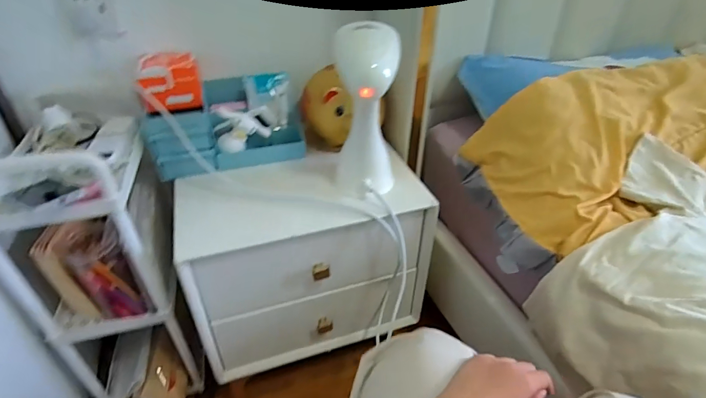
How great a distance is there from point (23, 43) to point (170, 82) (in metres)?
0.252

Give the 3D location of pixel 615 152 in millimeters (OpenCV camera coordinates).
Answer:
(463, -83, 708)

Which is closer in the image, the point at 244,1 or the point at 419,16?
the point at 419,16

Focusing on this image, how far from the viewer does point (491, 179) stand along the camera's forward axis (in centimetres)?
77.2

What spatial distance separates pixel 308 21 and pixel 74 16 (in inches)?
17.63

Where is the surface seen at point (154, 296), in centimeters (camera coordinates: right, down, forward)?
(-35.4, 17.4, 71.6)

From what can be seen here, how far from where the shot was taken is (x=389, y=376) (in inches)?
18.99

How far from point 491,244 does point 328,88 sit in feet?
1.471

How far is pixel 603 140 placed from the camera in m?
0.715

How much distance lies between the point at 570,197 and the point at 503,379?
391 millimetres

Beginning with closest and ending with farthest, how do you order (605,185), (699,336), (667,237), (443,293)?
(699,336) < (667,237) < (605,185) < (443,293)

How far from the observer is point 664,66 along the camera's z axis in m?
0.797

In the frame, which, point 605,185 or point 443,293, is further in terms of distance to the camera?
point 443,293

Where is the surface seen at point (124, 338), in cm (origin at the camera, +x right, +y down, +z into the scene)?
(-55.5, 33.8, 97.4)

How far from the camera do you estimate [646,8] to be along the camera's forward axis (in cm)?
103.5

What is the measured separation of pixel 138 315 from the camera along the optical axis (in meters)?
0.745

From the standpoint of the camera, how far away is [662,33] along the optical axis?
3.467ft

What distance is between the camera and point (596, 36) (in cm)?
96.0

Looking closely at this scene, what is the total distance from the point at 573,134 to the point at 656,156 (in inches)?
6.13

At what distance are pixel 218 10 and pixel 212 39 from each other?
0.060 metres

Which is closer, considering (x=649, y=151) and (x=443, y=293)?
(x=649, y=151)

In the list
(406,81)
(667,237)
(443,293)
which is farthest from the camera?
(443,293)

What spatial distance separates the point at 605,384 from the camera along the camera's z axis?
21.79 inches
